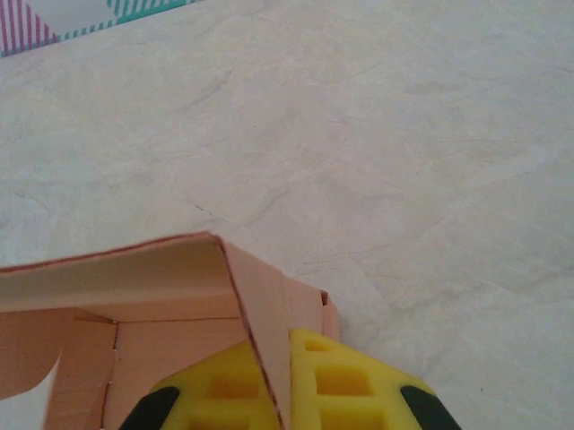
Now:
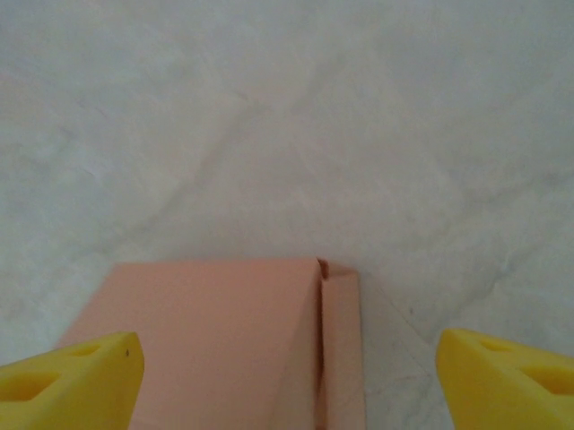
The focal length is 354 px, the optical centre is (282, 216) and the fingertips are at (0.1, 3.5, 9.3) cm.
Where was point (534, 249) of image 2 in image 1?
[443, 351]
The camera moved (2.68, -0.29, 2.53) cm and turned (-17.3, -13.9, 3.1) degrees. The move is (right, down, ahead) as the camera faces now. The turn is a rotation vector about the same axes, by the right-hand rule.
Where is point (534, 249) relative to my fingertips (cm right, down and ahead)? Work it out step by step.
Match in image 1: (443, 351)
Lens distortion: small, but the point shifts too little to triangulate reliably
Depth by eye ≈ 15.2 cm
Right of the camera = (x - centre x) · depth / focal length = (534 - 282) · 15.2 / 354 = 10.8 cm
Down from the camera = (y - centre y) · depth / focal length = (249 - 216) · 15.2 / 354 = 1.4 cm
Offset = (right, down, depth) - fingertips = (10.8, 1.4, 15.2) - (0.1, 3.5, 9.3) = (10.7, -2.1, 5.9) cm
Between the fingers? no
